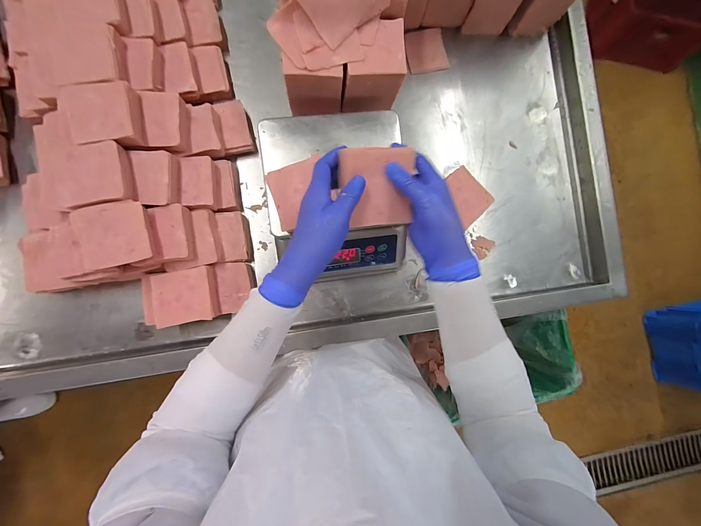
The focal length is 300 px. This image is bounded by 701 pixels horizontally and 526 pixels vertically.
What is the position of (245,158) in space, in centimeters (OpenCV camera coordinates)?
(-20.5, -20.3, 57.6)

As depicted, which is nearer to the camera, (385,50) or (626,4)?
(385,50)

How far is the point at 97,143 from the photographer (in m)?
0.45

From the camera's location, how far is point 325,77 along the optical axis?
1.468ft

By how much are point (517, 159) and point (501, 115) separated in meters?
0.11

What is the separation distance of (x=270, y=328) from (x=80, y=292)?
0.45 metres

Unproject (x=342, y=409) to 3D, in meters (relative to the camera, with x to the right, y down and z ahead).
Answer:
(-0.008, 0.135, 0.274)

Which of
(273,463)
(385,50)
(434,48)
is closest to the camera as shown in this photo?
(273,463)

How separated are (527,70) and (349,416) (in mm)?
789

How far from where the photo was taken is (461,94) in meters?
0.64

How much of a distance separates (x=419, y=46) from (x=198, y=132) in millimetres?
481

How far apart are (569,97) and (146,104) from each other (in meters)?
0.83

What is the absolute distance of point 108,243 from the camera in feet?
1.42

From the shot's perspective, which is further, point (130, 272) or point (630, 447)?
point (630, 447)

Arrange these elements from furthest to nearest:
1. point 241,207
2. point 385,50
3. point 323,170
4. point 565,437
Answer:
point 565,437, point 241,207, point 385,50, point 323,170

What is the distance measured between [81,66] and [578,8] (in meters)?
0.92

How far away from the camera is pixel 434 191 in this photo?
0.34 meters

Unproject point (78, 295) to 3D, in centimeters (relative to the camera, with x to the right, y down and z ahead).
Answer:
(-48.1, 5.7, 52.3)

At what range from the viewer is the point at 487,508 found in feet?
0.66

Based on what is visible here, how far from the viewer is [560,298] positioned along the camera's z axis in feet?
1.92

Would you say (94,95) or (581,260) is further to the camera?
(581,260)

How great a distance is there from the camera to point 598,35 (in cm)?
154.1

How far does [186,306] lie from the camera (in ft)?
1.62
